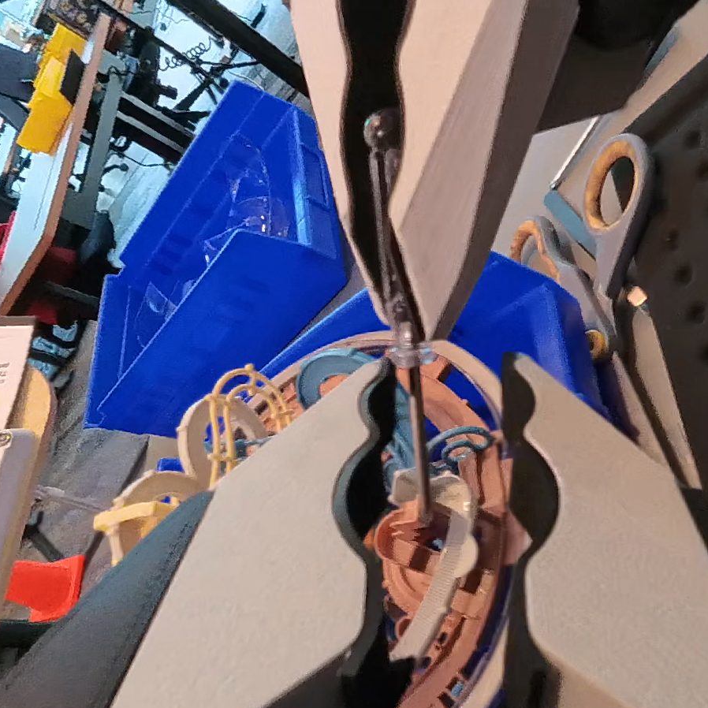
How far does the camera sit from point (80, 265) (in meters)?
2.954

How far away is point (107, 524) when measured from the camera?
256mm

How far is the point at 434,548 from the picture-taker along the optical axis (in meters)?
0.236

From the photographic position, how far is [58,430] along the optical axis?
458.3 centimetres

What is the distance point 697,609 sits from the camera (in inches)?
2.62

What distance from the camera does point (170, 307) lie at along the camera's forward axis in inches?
28.55

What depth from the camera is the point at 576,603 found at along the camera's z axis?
7.0cm

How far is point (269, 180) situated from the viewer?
0.677 meters

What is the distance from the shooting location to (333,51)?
128 mm

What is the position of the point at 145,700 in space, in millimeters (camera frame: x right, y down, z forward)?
(-21, 36, 66)
